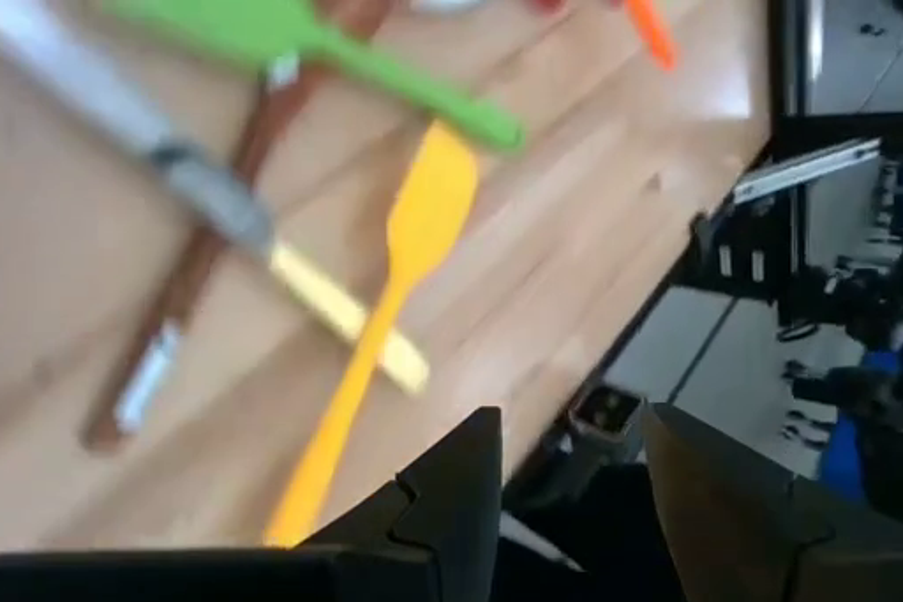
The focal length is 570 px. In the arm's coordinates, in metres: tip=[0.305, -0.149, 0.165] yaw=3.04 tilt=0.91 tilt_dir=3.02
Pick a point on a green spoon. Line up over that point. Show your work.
Green spoon: at (247, 29)
Where the gripper would land: (183, 277)
Gap right in the image ≈ 0.032 m
Gap up in the image ≈ 0.082 m
Image right, in the arm's axes = (cos(yaw), sin(yaw)) = (cos(3.04), sin(3.04)) = (-0.995, 0.101)
Image up, in the arm's axes = (-sin(yaw), cos(yaw)) = (-0.101, -0.995)
Move = gap right × image right + gap up × image up = 0.032 × (-0.995, 0.101) + 0.082 × (-0.101, -0.995) = (-0.040, -0.078) m
Target = tip + move = (0.305, -0.149) + (-0.040, -0.078) = (0.265, -0.227) m
Distance to move = √((-0.040)² + (-0.078)²) = 0.088 m
Lined up already (within 0.02 m)? 0.088 ≥ 0.02, so no
